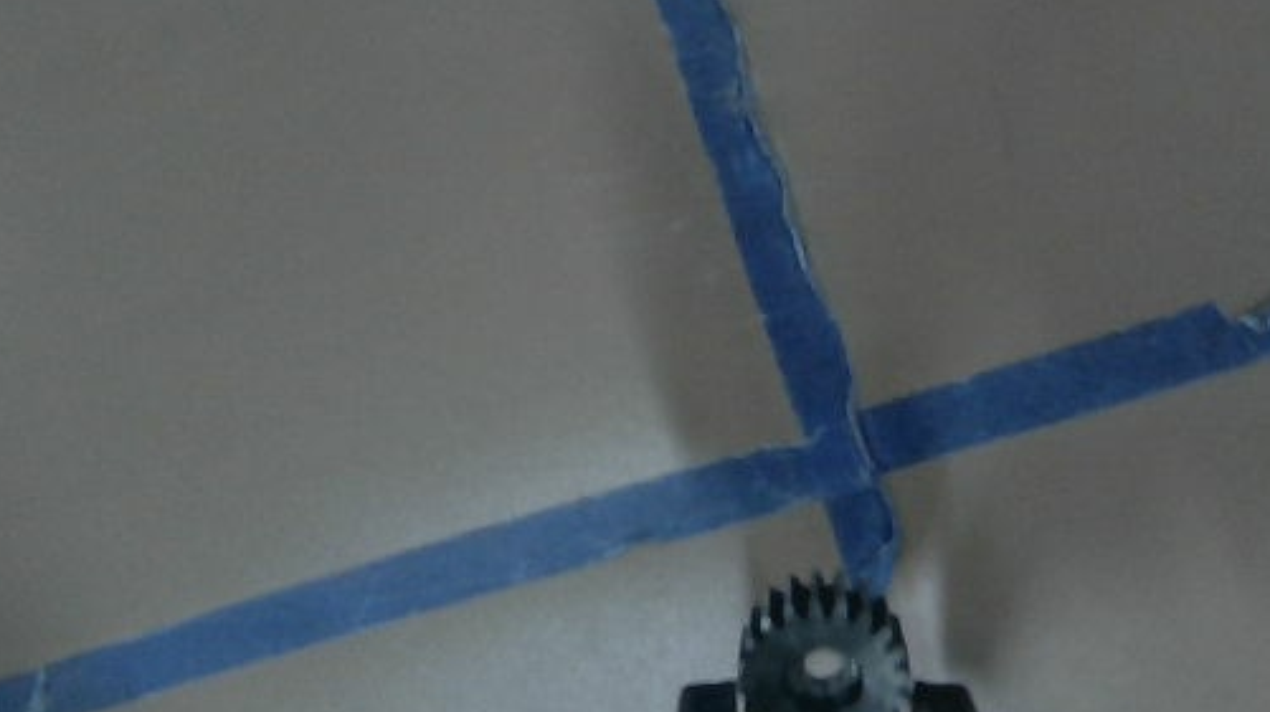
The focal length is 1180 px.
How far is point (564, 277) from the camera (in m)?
0.17
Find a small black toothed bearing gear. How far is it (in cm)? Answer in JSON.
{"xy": [822, 649], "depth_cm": 16.3}
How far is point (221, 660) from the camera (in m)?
0.19
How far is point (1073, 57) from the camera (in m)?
0.16
